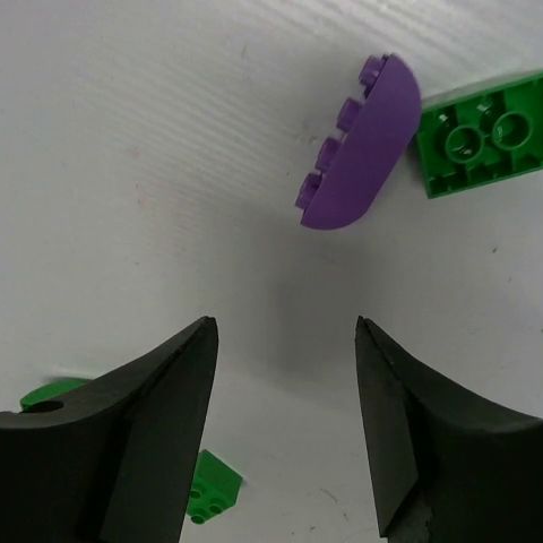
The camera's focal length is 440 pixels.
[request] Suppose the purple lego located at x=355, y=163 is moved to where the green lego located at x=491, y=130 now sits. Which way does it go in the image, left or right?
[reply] right
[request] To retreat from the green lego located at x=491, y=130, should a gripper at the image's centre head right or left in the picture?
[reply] left
